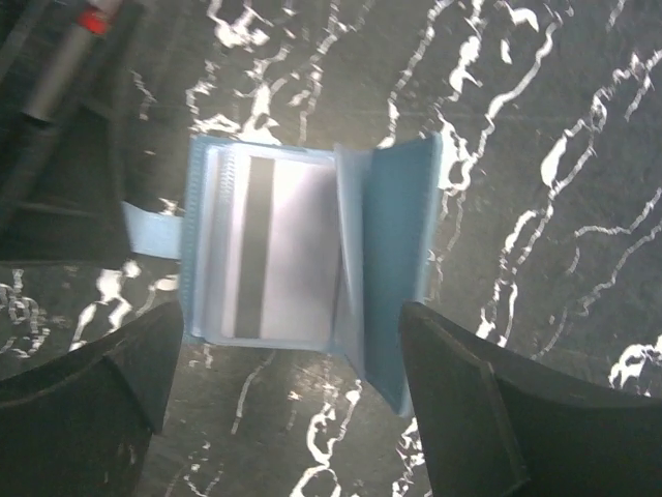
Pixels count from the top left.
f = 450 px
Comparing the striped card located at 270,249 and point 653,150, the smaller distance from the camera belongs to the striped card located at 270,249.
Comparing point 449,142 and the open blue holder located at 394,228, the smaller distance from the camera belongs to the open blue holder located at 394,228.
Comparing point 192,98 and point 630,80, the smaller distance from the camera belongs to point 192,98.
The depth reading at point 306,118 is 23.0 cm.
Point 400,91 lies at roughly 23.7 cm from the camera.
